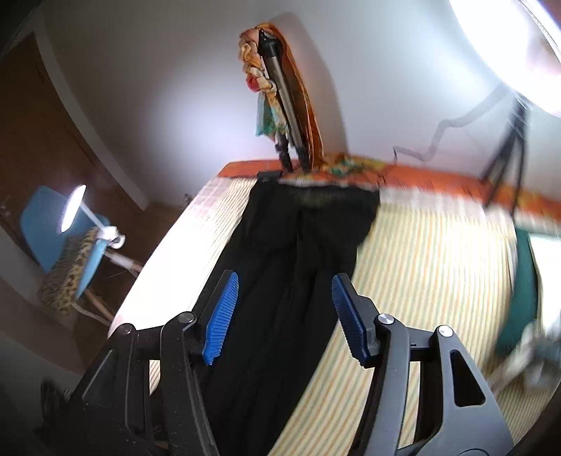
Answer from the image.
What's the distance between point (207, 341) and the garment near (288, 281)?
Approximately 27 centimetres
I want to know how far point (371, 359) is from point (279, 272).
Approximately 29 centimetres
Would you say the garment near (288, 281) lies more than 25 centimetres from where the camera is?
Yes
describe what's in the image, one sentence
A gripper with blue-tipped fingers is over a dark garment laid out on a striped sheet, with a white wall, some black stands and a lamp around it.
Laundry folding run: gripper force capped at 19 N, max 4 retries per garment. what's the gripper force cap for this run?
19 N
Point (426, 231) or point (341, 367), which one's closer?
Point (341, 367)
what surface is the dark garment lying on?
a pale striped sheet
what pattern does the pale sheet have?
It has thin stripes.
